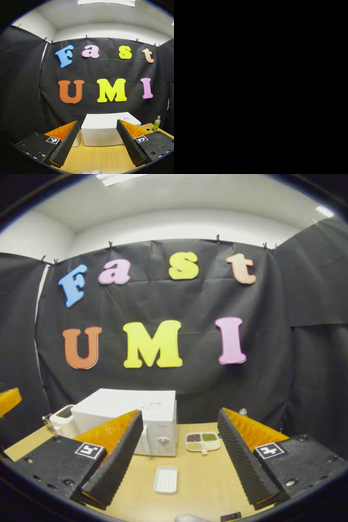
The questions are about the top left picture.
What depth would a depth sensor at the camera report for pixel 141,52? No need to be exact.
Depth: 79 centimetres.
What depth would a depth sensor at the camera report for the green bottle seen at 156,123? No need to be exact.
Depth: 38 centimetres.
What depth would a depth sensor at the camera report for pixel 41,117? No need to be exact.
Depth: 75 centimetres.
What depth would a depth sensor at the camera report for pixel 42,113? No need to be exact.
Depth: 77 centimetres.
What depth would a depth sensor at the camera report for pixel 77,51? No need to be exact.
Depth: 88 centimetres.
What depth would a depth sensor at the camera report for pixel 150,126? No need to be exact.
Depth: 51 centimetres.
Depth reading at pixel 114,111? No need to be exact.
It's 77 centimetres away.
